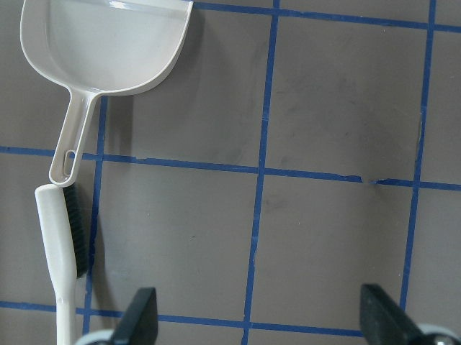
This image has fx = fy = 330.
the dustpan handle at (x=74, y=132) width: 4 cm.
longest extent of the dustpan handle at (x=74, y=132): 13 cm.
